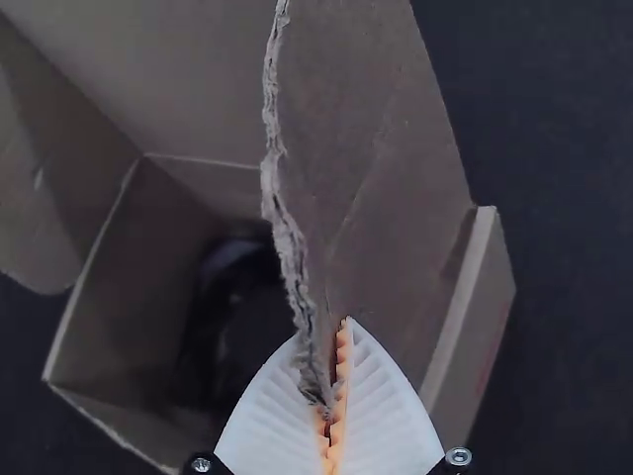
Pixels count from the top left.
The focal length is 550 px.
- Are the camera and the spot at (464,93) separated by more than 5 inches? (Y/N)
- Y.
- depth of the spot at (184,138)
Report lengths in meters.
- Its depth is about 0.233 meters.
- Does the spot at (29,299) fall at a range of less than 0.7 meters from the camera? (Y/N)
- Y.
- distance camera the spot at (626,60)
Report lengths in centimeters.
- Roughly 28.1 centimeters.
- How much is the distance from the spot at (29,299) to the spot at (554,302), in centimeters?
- approx 40.7 centimeters
